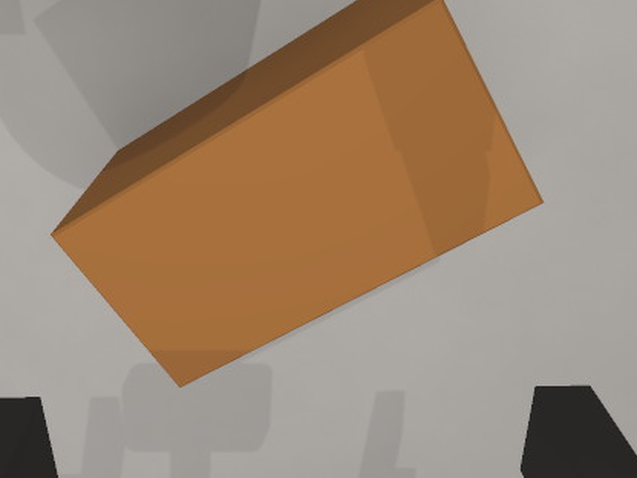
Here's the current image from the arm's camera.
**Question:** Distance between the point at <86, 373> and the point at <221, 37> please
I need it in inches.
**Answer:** I'd say 5.8 in.

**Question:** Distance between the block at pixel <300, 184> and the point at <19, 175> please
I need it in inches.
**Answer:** I'd say 4.8 in.

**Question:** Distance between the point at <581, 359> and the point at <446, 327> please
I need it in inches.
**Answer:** I'd say 2.2 in.

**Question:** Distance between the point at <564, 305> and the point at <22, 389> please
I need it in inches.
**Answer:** I'd say 8.7 in.

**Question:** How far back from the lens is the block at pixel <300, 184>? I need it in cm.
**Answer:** The block at pixel <300, 184> sits about 15.4 cm away.

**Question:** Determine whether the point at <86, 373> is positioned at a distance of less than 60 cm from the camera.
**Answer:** yes

